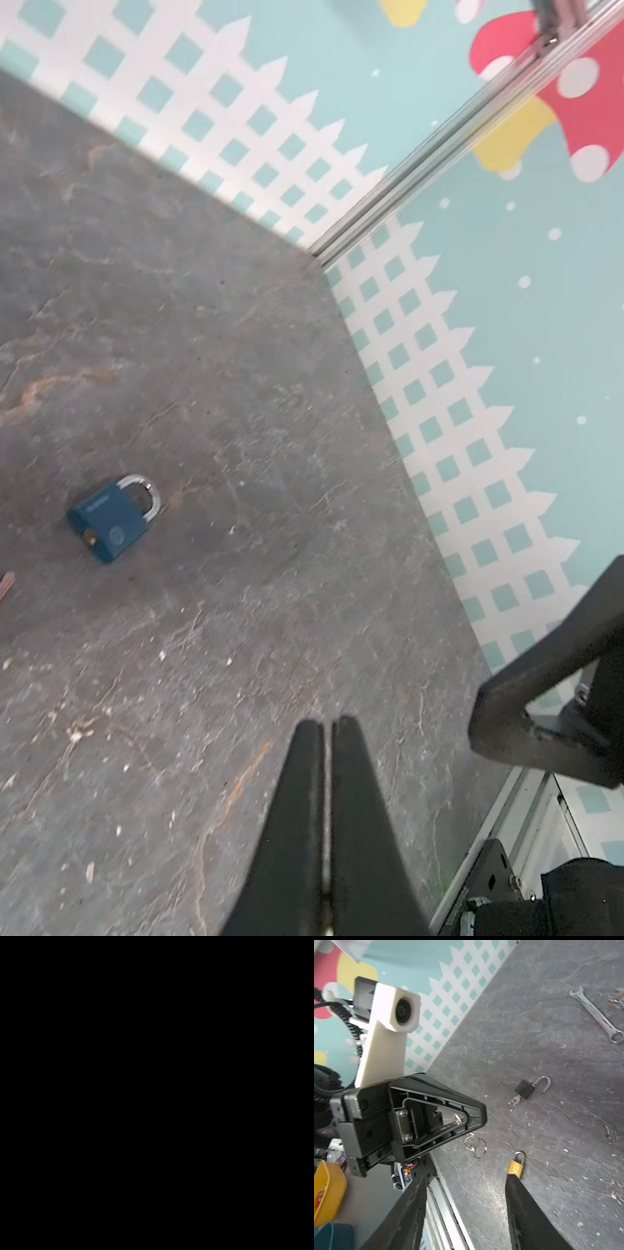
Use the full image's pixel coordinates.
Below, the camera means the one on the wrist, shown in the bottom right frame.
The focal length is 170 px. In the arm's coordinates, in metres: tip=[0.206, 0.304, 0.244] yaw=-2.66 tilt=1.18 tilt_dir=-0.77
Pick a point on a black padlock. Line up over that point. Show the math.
Black padlock: at (527, 1088)
Where the gripper would land: (564, 1205)
Error right in the picture ≈ -0.008 m
Error up in the picture ≈ 0.186 m
Picture right, in the arm's axes = (cos(yaw), sin(yaw)) = (cos(-2.66), sin(-2.66)) = (-0.886, -0.463)
Picture up, in the arm's axes = (-sin(yaw), cos(yaw)) = (0.463, -0.886)
Move = error right · picture right + error up · picture up = -0.008 · (-0.886, -0.463) + 0.186 · (0.463, -0.886) = (0.093, -0.161) m
New position = tip + move = (0.206, 0.304) + (0.093, -0.161) = (0.299, 0.143) m
Distance to move = √(0.093² + (-0.161)²) = 0.186 m
Lined up to begin with (within 0.02 m)? 0.186 ≥ 0.02, so no
